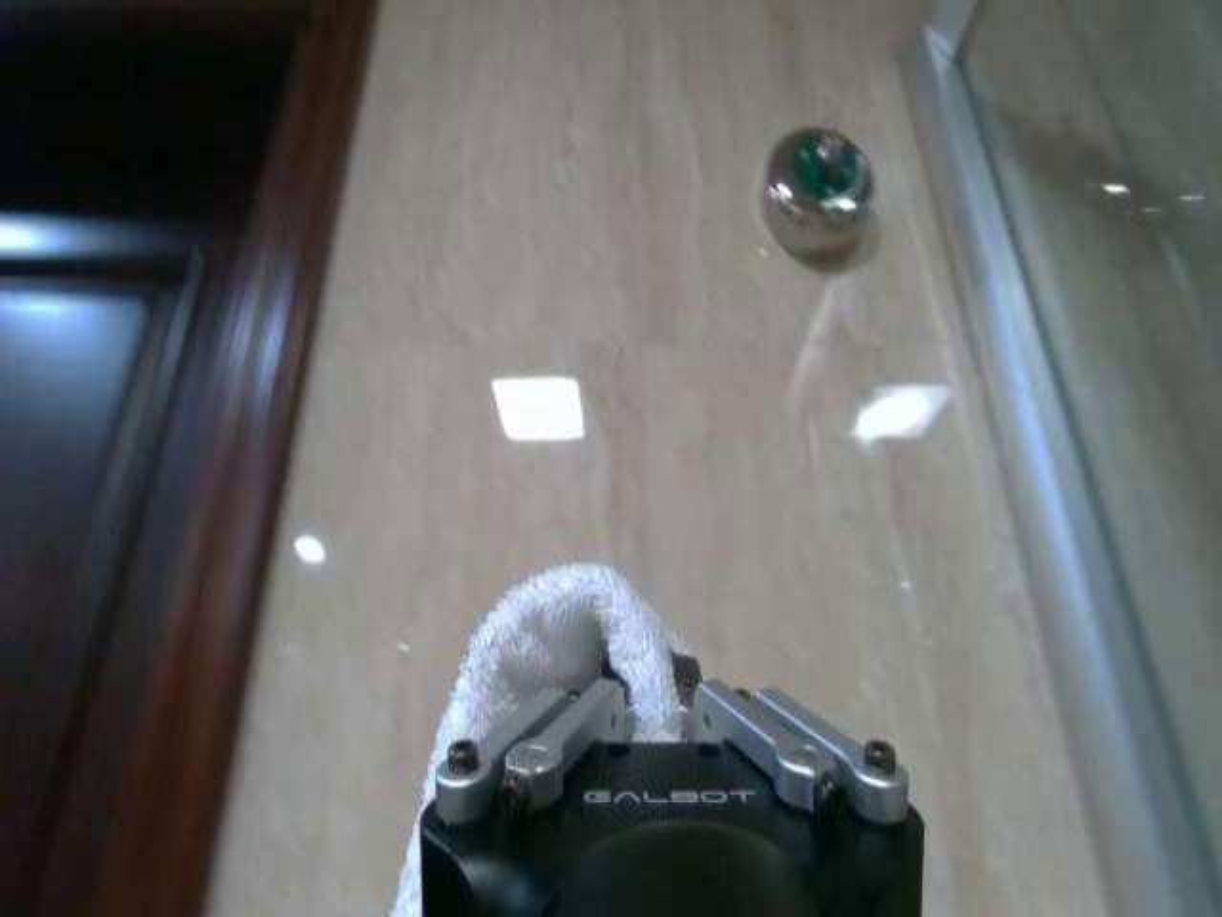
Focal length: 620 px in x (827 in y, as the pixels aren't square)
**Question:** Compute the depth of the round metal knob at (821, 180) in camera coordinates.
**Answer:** Approx. 523 millimetres

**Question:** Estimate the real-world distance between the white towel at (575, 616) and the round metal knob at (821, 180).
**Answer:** Approx. 438 millimetres

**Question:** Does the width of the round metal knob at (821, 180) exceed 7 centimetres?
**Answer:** Yep

